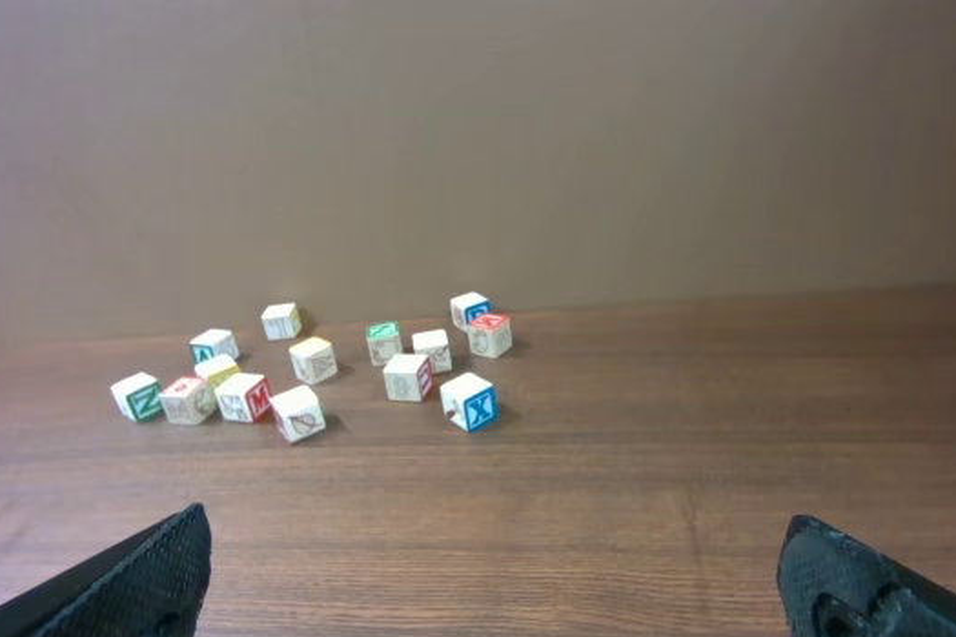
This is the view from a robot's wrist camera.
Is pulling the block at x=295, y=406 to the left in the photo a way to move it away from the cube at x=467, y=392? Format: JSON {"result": "yes"}
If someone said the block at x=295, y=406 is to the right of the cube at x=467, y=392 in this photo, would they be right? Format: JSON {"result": "no"}
